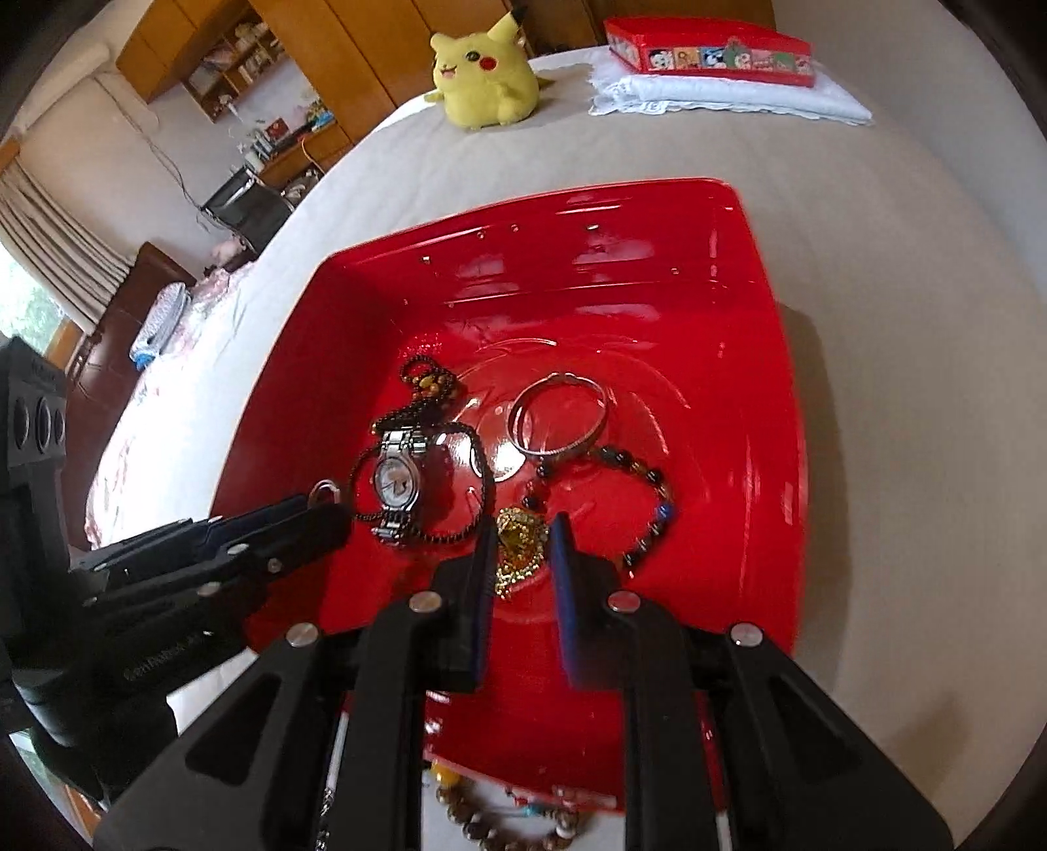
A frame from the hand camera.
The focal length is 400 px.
how long is the silver watch
[inches] Just the number.

2.2

I'd like to know which is nearer the camera: the white cloth seen at <623, 90> or the red tray seen at <638, 288>.

red tray

Tell me the distance from the camera to the silver watch. [inches] Just the number.

7.4

